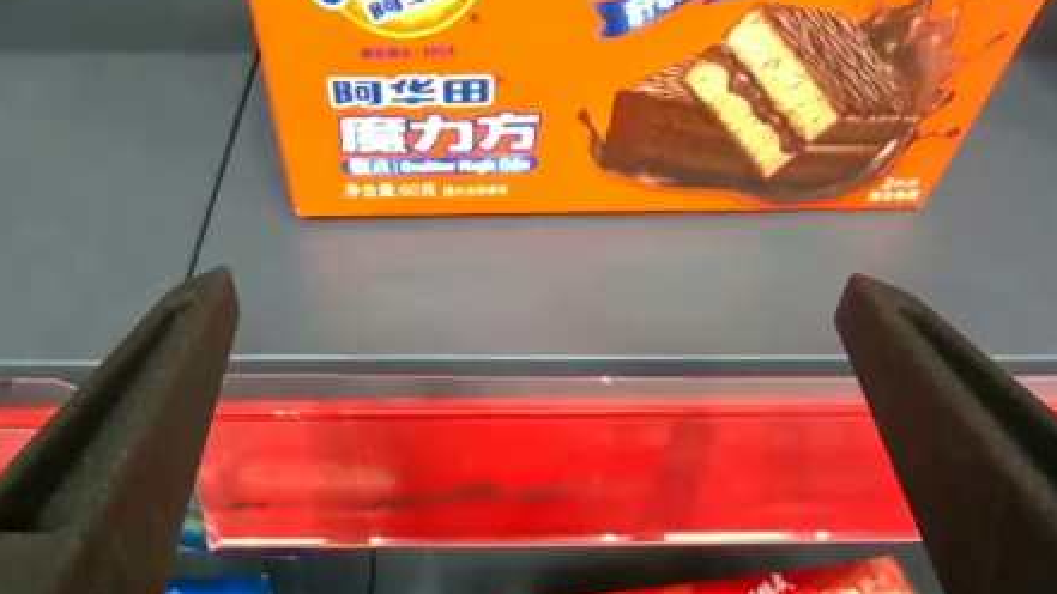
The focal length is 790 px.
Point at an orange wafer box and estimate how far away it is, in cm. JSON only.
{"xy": [648, 49], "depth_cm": 18.7}
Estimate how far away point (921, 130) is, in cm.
20.7
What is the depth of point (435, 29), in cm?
18.0
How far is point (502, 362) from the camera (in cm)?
19.5
